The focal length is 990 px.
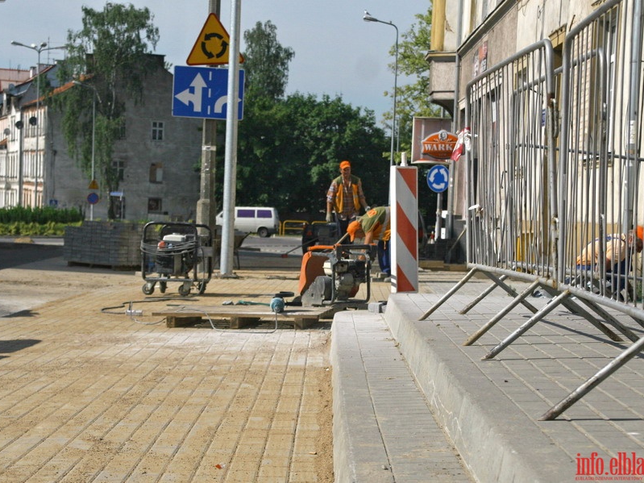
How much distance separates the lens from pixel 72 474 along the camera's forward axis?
15.6 ft

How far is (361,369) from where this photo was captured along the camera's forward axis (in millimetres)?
6072

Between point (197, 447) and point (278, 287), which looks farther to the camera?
point (278, 287)

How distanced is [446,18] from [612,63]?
25511mm

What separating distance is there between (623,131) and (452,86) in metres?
24.0

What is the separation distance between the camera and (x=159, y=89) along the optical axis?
7779 centimetres

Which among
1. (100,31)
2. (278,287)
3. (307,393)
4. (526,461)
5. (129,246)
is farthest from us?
(100,31)

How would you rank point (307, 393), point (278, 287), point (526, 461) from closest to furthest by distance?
point (526, 461) < point (307, 393) < point (278, 287)

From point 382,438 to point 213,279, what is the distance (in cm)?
1372

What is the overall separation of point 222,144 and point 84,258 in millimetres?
53848

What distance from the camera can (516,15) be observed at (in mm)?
19558

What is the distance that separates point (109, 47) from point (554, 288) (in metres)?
69.1

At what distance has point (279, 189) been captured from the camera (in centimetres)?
7548

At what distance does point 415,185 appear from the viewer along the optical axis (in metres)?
10.5

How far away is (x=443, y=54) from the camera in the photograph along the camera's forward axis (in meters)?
27.7

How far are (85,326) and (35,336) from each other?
1044mm

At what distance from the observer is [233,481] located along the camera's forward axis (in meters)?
4.67

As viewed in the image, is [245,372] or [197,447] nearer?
[197,447]

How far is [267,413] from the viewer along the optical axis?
6.27 meters

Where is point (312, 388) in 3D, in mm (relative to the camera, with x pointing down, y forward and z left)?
(1072, 7261, 71)

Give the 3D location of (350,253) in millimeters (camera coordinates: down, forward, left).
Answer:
(150, 12323, -350)

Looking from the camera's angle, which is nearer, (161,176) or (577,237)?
(577,237)

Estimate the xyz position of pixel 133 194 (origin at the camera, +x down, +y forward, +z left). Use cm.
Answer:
(-371, 7865, 1495)
